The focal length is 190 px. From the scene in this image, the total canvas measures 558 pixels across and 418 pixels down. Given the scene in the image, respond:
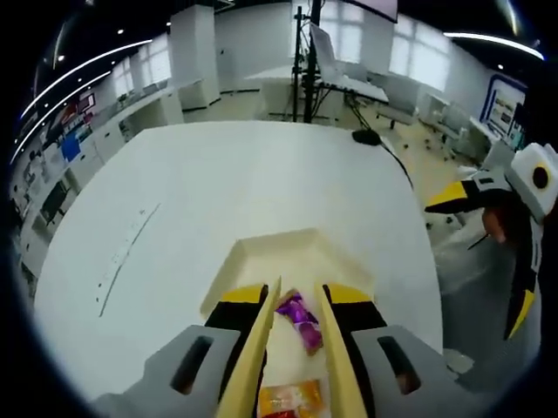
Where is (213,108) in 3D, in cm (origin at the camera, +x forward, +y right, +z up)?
(311.8, -163.0, 199.2)

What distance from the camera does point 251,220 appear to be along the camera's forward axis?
1.029 feet

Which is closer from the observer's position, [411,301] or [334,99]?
[411,301]

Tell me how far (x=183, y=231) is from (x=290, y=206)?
0.206m

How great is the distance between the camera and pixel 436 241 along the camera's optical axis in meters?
1.091

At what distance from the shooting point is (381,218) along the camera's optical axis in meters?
0.321

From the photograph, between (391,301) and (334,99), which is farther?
(334,99)

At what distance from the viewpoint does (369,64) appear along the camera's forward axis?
301.8 cm

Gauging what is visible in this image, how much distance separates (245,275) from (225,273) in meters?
0.031

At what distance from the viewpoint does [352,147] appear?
498 millimetres

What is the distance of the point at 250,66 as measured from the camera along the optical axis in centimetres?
326.0

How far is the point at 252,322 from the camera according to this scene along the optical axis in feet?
0.216

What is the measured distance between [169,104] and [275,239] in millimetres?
2957

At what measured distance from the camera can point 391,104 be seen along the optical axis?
1997 mm

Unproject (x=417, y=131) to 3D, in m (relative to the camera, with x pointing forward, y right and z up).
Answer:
(2.649, 2.301, 1.397)

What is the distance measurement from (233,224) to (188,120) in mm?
3413

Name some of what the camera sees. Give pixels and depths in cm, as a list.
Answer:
- purple-wrapped candy (299, 320): 18.3 cm

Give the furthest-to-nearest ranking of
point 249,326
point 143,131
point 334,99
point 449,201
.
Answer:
point 334,99, point 143,131, point 449,201, point 249,326
